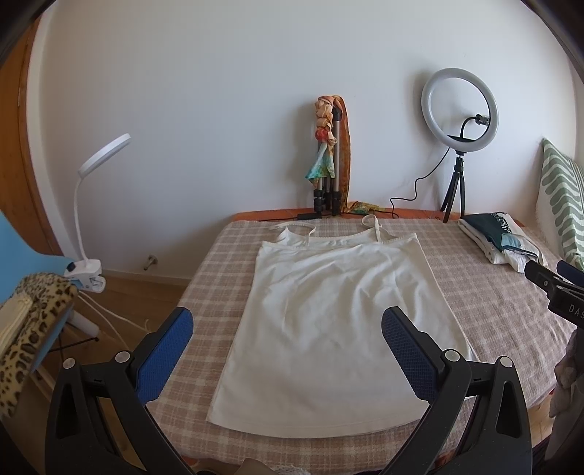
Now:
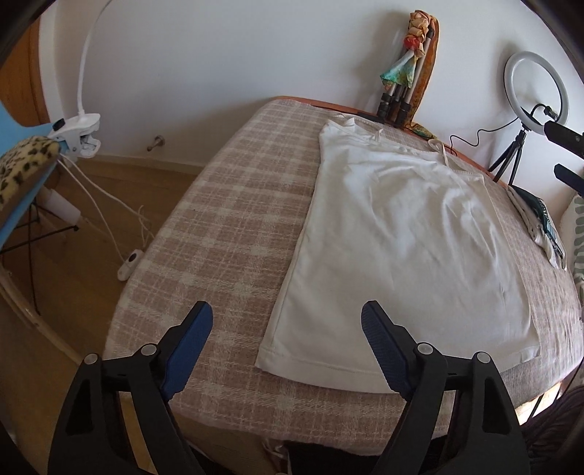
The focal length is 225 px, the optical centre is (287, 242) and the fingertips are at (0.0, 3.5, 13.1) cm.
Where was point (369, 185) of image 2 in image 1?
[287, 297]
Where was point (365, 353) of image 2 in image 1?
[269, 414]
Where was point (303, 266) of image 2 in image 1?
[230, 367]
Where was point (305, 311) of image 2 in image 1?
[230, 392]
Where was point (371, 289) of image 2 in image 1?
[273, 378]
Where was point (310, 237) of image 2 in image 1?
[235, 349]
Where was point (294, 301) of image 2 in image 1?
[224, 387]
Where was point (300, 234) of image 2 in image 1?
[230, 347]
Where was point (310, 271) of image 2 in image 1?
[234, 369]
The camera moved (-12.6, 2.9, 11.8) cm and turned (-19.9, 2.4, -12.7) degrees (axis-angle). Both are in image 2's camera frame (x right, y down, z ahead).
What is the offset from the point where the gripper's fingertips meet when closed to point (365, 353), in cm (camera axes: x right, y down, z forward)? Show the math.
In image 1: (269, 414)
Lens distortion: too large to triangulate
Estimated depth: about 14.7 cm
Right of the camera: about 5.9 cm
Down from the camera: about 8.3 cm
From the fingertips = (right, down, depth) - fingertips = (5.9, 8.3, 14.7) - (0.0, 3.5, 13.1) = (5.9, 4.8, 1.6) cm
Would the fingertips close on that exact spot? no
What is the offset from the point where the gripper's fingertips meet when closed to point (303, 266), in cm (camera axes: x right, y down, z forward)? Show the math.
In image 1: (230, 367)
Lens distortion: too large to triangulate
Estimated depth: about 17.8 cm
Right of the camera = (x - centre x) * depth / focal length = (303 - 287) * 17.8 / 225 = 1.3 cm
Down from the camera = (y - centre y) * depth / focal length = (266 - 242) * 17.8 / 225 = 1.9 cm
From the fingertips = (right, down, depth) - fingertips = (1.3, 1.9, 17.8) - (0.0, 3.5, 13.1) = (1.3, -1.6, 4.7) cm
Would the fingertips close on that exact spot? no
